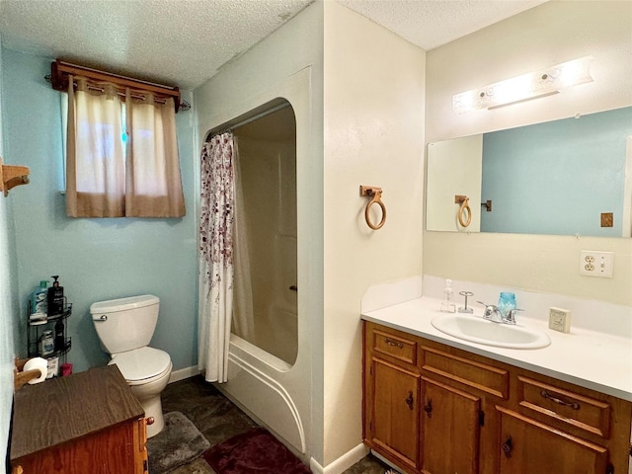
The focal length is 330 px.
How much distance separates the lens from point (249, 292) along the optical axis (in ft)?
8.47

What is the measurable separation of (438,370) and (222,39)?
215 cm

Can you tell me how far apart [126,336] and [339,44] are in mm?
2235

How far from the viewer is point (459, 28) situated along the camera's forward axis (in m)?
1.86

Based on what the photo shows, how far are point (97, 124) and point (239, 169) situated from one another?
0.97 m

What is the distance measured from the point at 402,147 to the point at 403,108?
0.24 metres

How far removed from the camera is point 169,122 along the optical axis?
2.54m

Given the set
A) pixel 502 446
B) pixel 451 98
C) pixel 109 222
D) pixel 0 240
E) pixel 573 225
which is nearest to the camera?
pixel 0 240

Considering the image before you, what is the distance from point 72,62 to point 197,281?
70.0 inches

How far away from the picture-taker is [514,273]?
1.78 m

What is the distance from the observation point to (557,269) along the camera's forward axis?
1639 mm

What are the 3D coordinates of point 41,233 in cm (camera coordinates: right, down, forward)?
(-180, -2, 218)

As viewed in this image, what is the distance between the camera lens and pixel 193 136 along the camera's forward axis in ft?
9.05

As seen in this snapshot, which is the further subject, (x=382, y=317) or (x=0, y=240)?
(x=382, y=317)

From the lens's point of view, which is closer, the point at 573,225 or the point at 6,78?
the point at 573,225

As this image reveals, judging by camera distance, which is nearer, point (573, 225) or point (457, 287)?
point (573, 225)

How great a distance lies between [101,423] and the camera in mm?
1130

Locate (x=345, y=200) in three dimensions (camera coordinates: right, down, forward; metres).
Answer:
(0.15, -0.19, 1.72)

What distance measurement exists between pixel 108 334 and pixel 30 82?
170 cm

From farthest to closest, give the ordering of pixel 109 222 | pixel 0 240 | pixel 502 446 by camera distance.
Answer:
pixel 109 222
pixel 502 446
pixel 0 240

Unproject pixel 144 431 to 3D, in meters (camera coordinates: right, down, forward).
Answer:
(-0.64, 0.72, 1.23)

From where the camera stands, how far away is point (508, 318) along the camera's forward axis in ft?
5.51

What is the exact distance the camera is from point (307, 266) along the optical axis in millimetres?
1755
